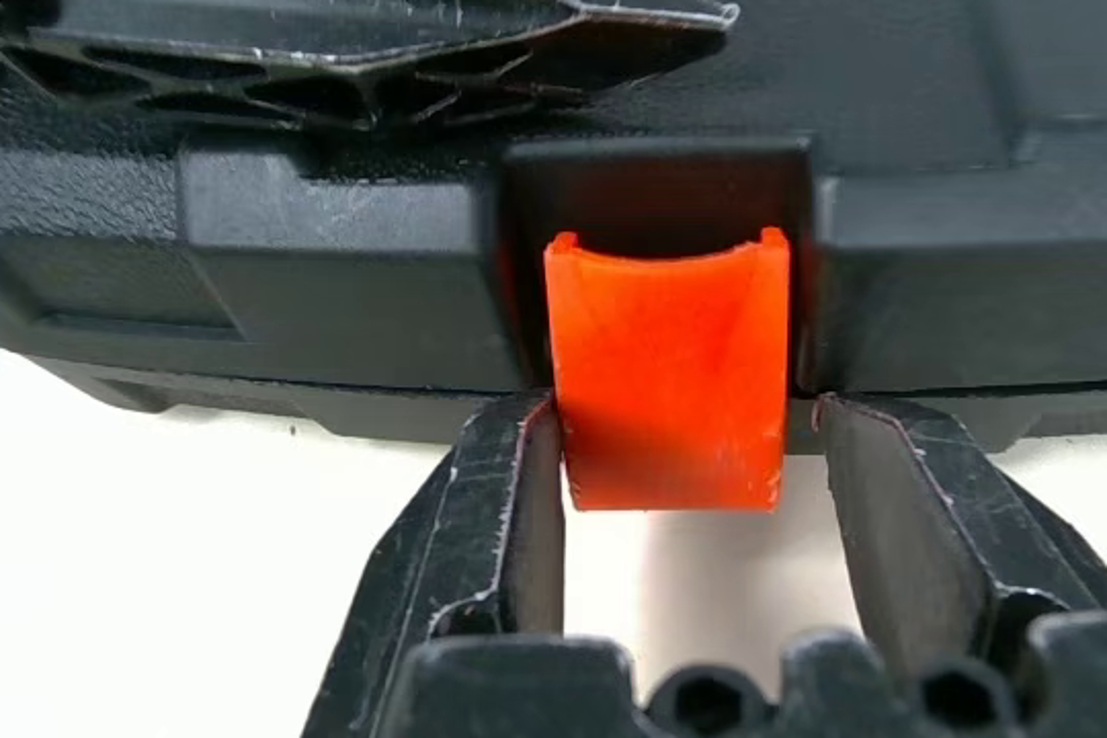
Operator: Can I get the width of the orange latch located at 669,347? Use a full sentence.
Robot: The width across the orange latch located at 669,347 works out to 0.028 m.
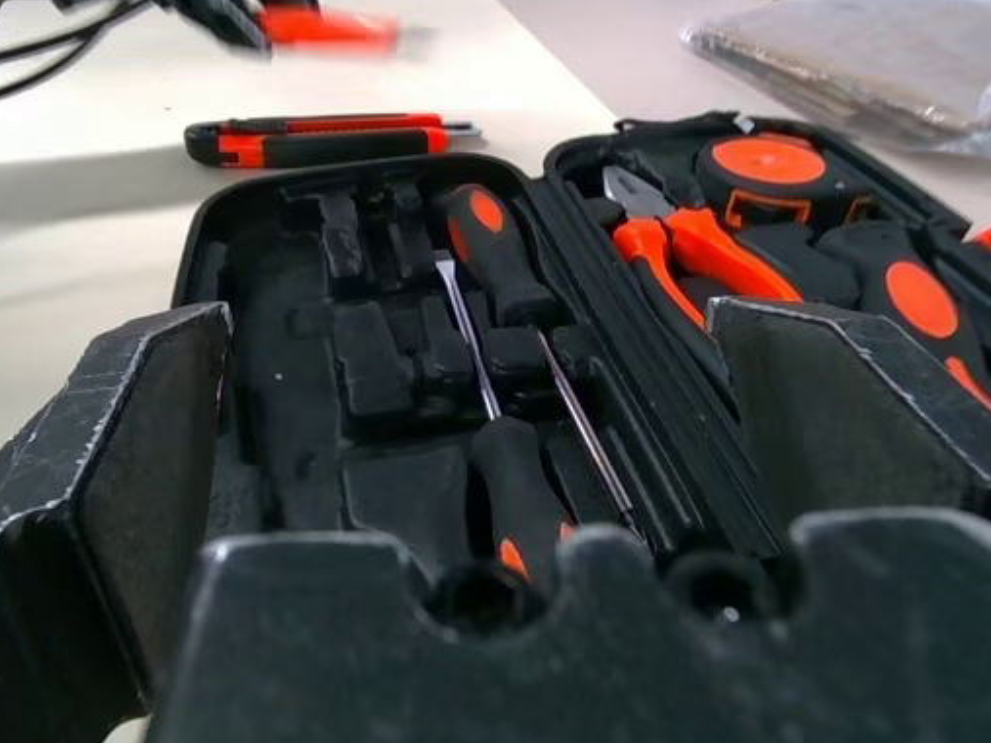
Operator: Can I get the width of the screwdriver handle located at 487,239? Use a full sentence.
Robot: The width across the screwdriver handle located at 487,239 works out to 0.024 m.
